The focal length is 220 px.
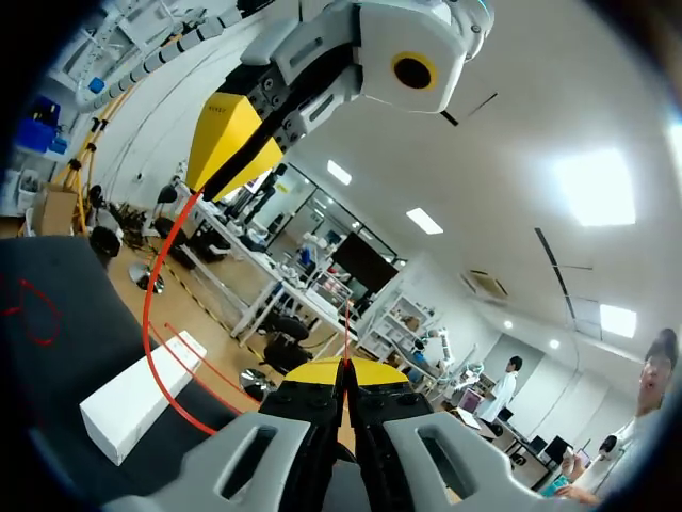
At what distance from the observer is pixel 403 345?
453.0cm

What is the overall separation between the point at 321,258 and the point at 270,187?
1.316 meters

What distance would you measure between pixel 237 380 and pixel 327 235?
14.379ft

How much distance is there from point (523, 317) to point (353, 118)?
4472mm

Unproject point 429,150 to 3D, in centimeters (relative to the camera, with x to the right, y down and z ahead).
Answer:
(86.7, -114.3, 203.7)

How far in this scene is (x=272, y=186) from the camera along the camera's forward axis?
3111 millimetres

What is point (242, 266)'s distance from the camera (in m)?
3.696

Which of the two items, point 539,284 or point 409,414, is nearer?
point 409,414

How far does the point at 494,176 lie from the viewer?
1610mm

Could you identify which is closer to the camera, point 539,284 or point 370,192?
point 539,284

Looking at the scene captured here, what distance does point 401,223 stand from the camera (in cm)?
455.8

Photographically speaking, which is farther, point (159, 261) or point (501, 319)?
point (501, 319)

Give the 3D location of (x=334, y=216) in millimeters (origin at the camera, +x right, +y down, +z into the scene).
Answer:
(-316, -1100, 5488)

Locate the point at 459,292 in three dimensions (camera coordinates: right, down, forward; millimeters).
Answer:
(2715, 774, 4896)

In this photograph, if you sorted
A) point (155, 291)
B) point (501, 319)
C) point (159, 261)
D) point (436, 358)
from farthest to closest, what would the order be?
point (436, 358), point (501, 319), point (155, 291), point (159, 261)

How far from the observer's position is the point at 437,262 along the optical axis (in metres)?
4.878

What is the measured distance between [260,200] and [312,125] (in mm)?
3329

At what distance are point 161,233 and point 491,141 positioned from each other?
260.3 cm

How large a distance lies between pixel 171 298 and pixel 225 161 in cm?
205.2

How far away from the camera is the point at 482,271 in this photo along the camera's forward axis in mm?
3410

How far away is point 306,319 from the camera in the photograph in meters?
3.717

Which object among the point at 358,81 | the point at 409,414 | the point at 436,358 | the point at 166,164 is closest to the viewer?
the point at 409,414

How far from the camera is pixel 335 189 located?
531.1 centimetres
